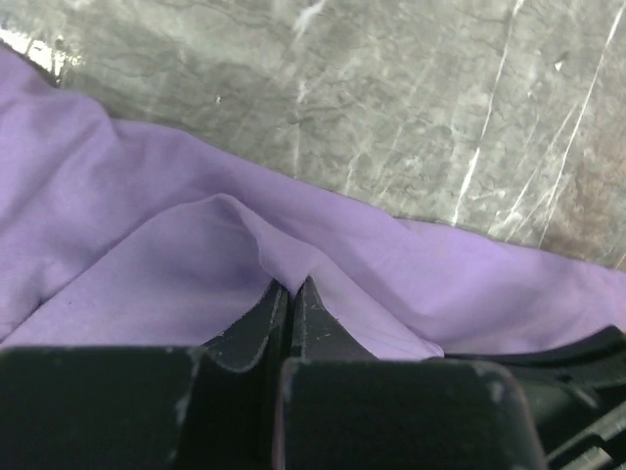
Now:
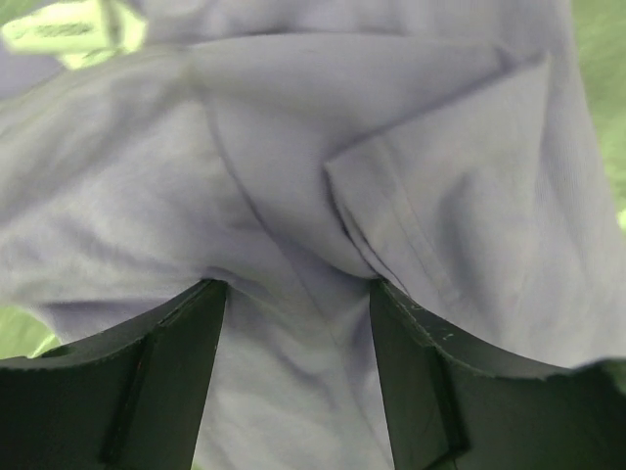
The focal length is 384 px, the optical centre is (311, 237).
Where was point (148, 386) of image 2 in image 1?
on the gripper
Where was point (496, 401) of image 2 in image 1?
on the gripper
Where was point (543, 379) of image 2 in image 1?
on the gripper
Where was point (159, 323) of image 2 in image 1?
on the gripper
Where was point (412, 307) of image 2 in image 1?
on the gripper
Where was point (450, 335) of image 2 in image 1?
on the gripper
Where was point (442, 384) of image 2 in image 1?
on the gripper
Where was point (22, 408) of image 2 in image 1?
on the gripper
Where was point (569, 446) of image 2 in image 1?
on the gripper
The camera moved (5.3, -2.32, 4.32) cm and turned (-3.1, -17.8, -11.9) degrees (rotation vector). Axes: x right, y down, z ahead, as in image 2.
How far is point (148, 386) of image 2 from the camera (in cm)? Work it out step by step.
Same point in image 1: it moves with the camera, so can't triangulate
Depth: about 8.2 cm
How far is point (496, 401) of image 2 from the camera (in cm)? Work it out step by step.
Same point in image 1: it moves with the camera, so can't triangulate
Depth: about 4.9 cm
